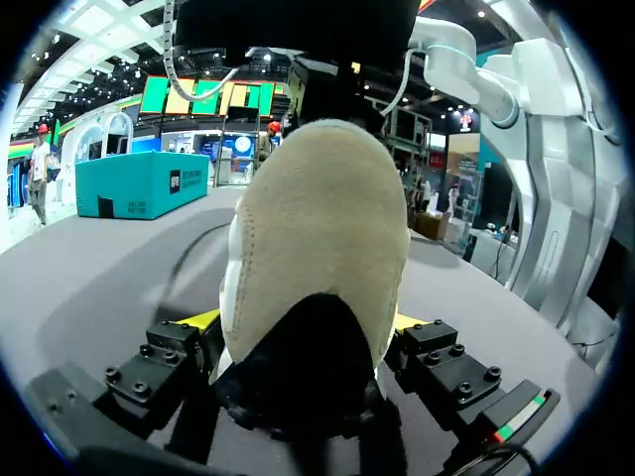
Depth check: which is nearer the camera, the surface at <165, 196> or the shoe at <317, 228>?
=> the shoe at <317, 228>
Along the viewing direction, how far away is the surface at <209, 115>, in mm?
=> 4349 mm
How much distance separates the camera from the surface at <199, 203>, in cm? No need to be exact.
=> 52 cm
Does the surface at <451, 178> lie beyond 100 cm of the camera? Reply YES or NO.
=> YES
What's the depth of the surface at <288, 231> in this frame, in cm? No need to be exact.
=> 6 cm
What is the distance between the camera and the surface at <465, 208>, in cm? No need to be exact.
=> 178 cm
